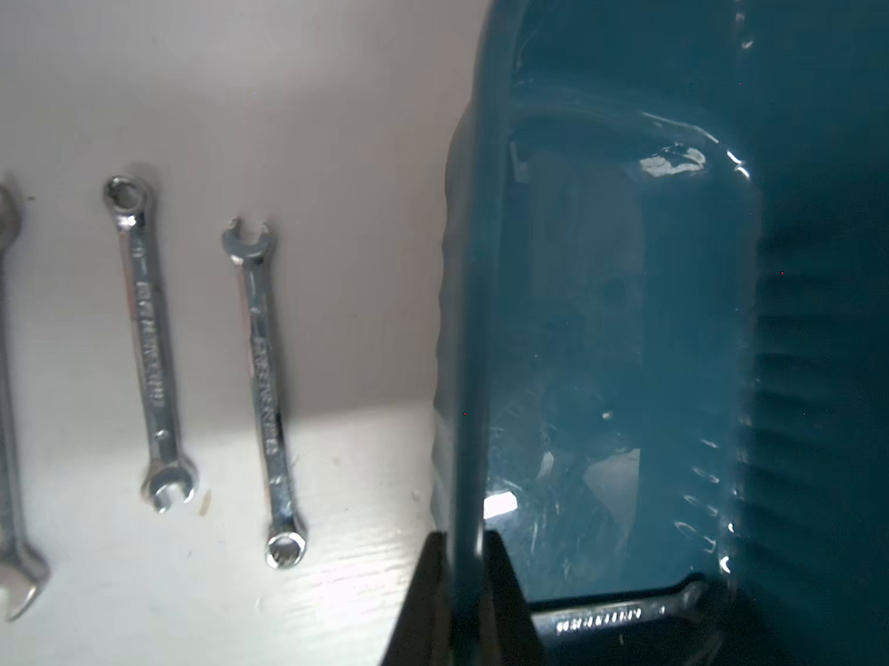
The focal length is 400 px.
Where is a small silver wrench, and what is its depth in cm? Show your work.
Position in the image: (248, 256)
Opposite edges: (248, 243), (283, 568)
Apparent size = √((283 - 248)² + (568 - 243)²) = 327 px
Real size ≈ 10.5 cm
Depth = focal length · real size / apparent size = 400 · 10.5 / 327 = 12.8 cm
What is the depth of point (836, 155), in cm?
14.0
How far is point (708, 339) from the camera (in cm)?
16.5
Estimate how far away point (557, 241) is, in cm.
14.7
